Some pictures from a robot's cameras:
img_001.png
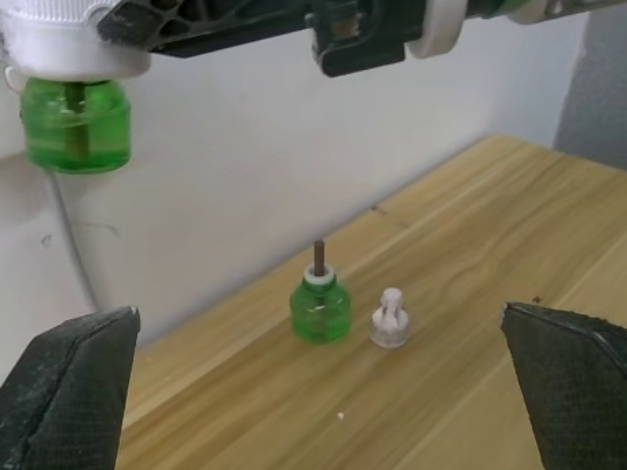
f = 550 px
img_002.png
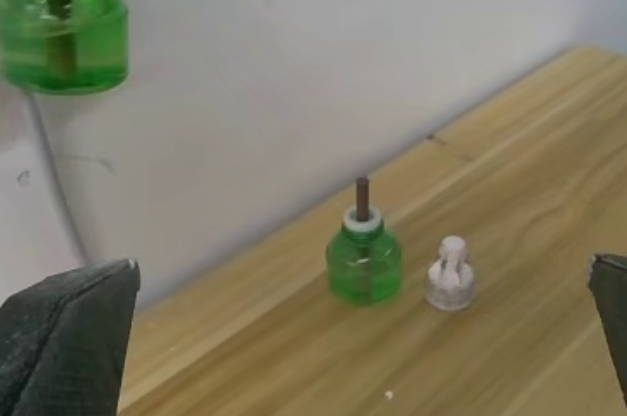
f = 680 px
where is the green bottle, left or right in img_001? left
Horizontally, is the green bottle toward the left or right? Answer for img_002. left
